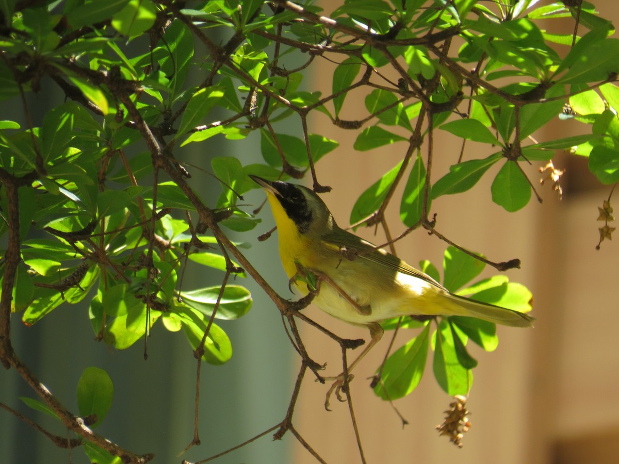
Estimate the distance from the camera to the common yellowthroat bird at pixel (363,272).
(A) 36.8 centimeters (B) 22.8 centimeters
(A) 36.8 centimeters
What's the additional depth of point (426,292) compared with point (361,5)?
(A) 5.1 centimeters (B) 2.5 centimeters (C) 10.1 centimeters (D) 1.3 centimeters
(C) 10.1 centimeters
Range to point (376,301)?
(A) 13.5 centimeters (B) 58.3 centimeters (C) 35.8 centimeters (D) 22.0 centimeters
(C) 35.8 centimeters
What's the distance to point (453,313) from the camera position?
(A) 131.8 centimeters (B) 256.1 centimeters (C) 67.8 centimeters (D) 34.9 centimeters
(D) 34.9 centimeters
